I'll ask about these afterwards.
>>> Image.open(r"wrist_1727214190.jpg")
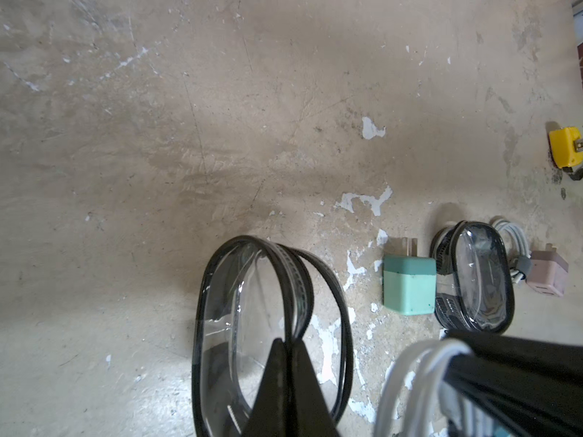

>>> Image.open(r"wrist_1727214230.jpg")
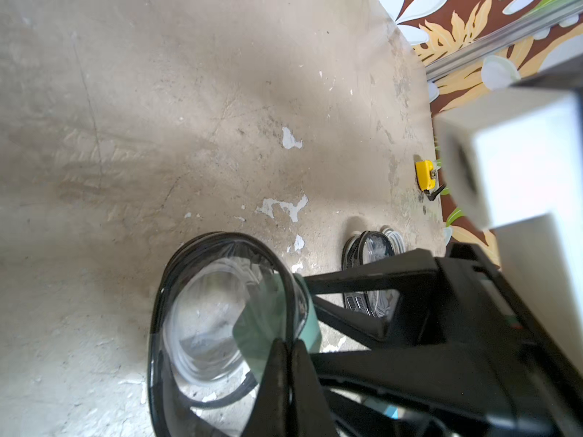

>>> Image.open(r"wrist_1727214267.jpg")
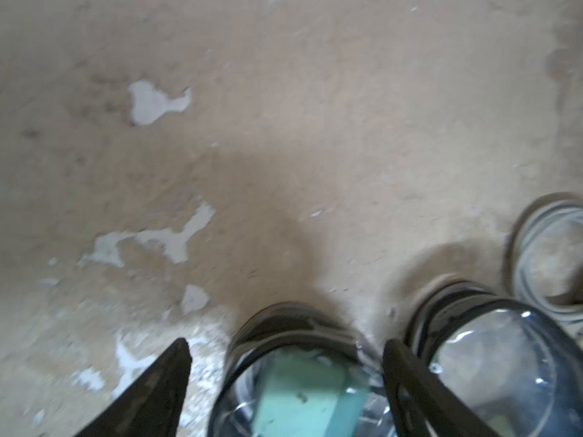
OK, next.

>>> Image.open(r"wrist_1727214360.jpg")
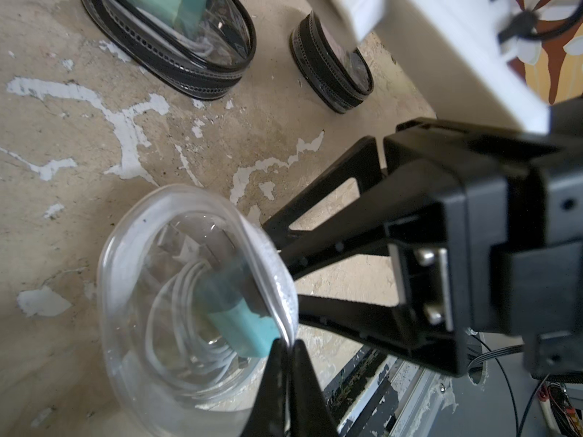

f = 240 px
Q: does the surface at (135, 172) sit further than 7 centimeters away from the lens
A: Yep.
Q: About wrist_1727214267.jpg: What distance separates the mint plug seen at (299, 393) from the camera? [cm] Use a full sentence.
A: The camera is separated from the mint plug seen at (299, 393) by 10.2 centimeters.
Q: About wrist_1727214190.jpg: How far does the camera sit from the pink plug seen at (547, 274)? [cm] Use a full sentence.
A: The z-distance from the camera to the pink plug seen at (547, 274) is 32.4 centimeters.
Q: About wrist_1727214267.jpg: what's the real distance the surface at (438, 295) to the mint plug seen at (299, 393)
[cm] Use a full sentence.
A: The distance of the surface at (438, 295) from the mint plug seen at (299, 393) is about 9.5 centimeters.
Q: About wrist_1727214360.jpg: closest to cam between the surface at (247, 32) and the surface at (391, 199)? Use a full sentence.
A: From the camera's viewpoint, the closer of the surface at (247, 32) and the surface at (391, 199) is the surface at (391, 199).
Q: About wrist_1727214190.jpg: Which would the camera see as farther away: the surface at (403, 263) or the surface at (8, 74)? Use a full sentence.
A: Between the surface at (403, 263) and the surface at (8, 74), the more distant from the lens is the surface at (403, 263).
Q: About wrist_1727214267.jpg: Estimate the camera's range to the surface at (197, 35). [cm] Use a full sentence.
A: The surface at (197, 35) lies at roughly 12.8 centimeters from the camera.
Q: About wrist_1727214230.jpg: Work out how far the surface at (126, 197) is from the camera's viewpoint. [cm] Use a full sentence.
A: In camera coordinates, the surface at (126, 197) has a depth of 14.2 centimeters.
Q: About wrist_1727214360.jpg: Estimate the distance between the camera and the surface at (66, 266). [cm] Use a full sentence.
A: The surface at (66, 266) is at a depth of 11.3 centimeters.
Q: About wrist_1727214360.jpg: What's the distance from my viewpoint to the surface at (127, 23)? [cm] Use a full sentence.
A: Seen from the camera, the surface at (127, 23) lies at a depth of 12.9 centimeters.
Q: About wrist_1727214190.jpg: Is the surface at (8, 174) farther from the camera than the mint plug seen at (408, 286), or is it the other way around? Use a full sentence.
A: Between the surface at (8, 174) and the mint plug seen at (408, 286), the greater distance from the camera belongs to the mint plug seen at (408, 286).
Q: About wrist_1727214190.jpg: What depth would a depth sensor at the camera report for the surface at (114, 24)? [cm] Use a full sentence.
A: In camera coordinates, the surface at (114, 24) has a depth of 15.2 centimeters.
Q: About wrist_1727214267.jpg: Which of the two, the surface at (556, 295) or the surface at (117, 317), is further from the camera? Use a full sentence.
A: In terms of distance to the camera, between the surface at (556, 295) and the surface at (117, 317) the larger belongs to the surface at (556, 295).
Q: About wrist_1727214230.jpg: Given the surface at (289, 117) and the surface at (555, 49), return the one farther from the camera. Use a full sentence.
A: Between the surface at (289, 117) and the surface at (555, 49), the object deeper in the scene is the surface at (555, 49).
